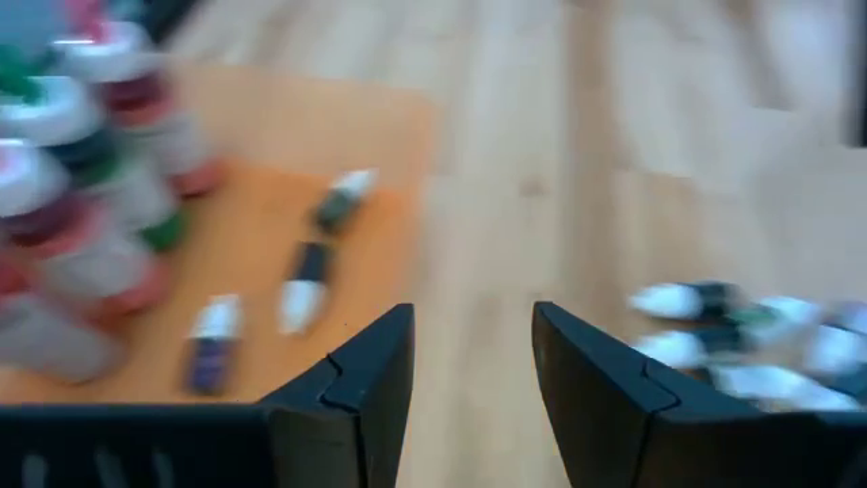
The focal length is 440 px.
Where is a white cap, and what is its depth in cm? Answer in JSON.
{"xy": [34, 178], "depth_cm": 16.0}
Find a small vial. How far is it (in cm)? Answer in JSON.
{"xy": [115, 61], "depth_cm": 19.4}
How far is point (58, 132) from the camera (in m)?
0.175
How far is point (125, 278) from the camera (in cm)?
20.6
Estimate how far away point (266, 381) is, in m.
0.209
